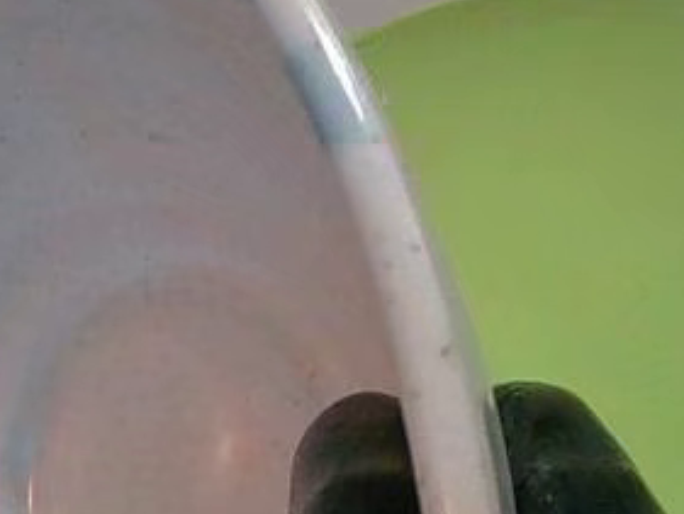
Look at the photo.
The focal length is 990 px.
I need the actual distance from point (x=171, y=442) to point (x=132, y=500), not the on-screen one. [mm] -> The vector from point (x=171, y=442) to point (x=132, y=500) has a length of 11 mm.
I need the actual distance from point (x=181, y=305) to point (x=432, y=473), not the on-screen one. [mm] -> The vector from point (x=181, y=305) to point (x=432, y=473) has a length of 79 mm.
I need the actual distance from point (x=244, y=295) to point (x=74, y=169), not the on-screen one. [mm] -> The vector from point (x=244, y=295) to point (x=74, y=169) has a length of 30 mm.
